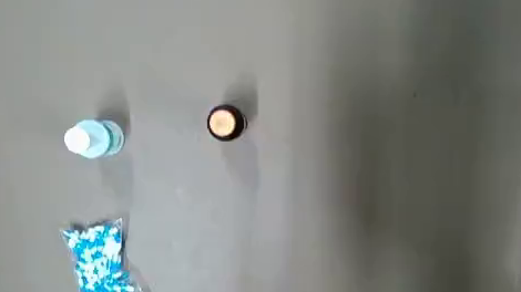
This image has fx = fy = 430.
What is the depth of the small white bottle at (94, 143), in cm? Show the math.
True span ≈ 4.5 cm
Edges: (94, 121), (94, 157)
Span in the image = 157 − 121 = 36 px
Distance from the camera = focal length × true span / span in the image = 430 × 4.5 / 36 = 53.8 cm
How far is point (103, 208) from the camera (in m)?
0.61
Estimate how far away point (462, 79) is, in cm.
58.1
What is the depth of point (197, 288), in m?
0.63
